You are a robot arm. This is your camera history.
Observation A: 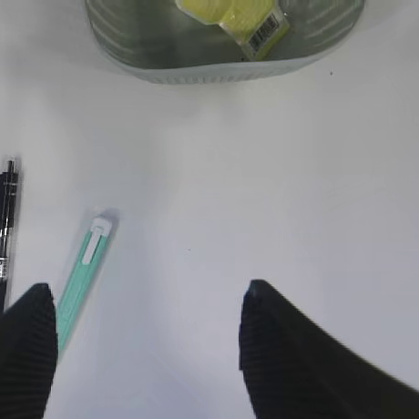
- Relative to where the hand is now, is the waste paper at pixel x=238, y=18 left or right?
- right
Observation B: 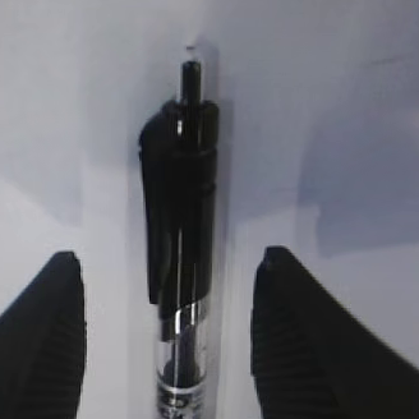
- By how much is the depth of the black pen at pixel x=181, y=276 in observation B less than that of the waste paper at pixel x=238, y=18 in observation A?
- 168 mm
